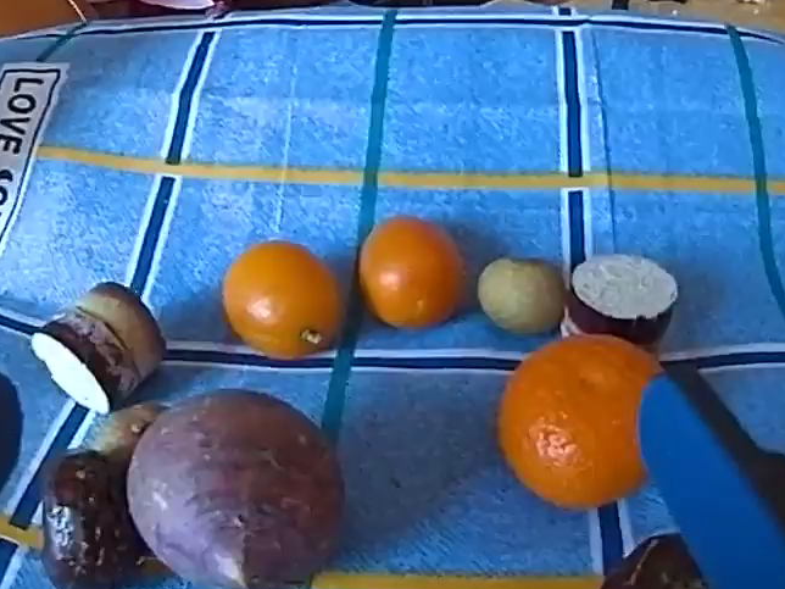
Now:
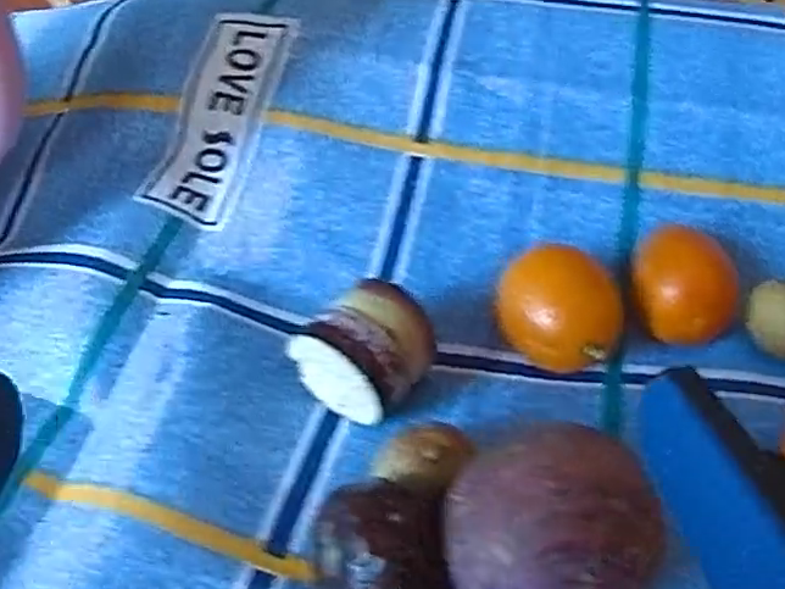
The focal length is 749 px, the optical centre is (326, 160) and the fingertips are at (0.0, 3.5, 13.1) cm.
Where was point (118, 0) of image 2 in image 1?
out of view
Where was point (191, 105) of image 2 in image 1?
out of view
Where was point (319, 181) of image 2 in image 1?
[82, 205]
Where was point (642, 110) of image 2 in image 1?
[381, 115]
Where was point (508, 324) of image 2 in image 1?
[234, 318]
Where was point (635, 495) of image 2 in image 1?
[288, 450]
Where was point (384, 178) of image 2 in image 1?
[138, 199]
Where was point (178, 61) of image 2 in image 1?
out of view
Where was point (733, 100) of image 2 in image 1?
[474, 96]
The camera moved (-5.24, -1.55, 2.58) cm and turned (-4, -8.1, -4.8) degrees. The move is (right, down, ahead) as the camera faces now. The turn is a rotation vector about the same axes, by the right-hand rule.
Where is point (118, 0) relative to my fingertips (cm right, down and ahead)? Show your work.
Match in image 1: out of view, so can't triangulate
Estimated depth ≈ 34.2 cm
Right of the camera ≈ -9.9 cm
Down from the camera ≈ -7.6 cm
Offset = (right, down, depth) − fingertips = (-9.9, -7.6, 34.2) − (0.0, 3.5, 13.1) = (-9.9, -11.1, 21.1) cm
Between the fingers? no
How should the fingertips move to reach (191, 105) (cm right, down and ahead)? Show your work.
Match in image 1: out of view, so can't triangulate
Estimated depth ≈ 29.2 cm
Right of the camera = (x − centre x) × depth / focal length = (191 − 326) × 29.2 / 749 = -5.3 cm
Down from the camera = (y − centre y) × depth / focal length = (105 − 160) × 29.2 / 749 = -2.1 cm
Offset = (right, down, depth) − fingertips = (-5.3, -2.1, 29.2) − (0.0, 3.5, 13.1) = (-5.3, -5.6, 16.1) cm
Between the fingers? no
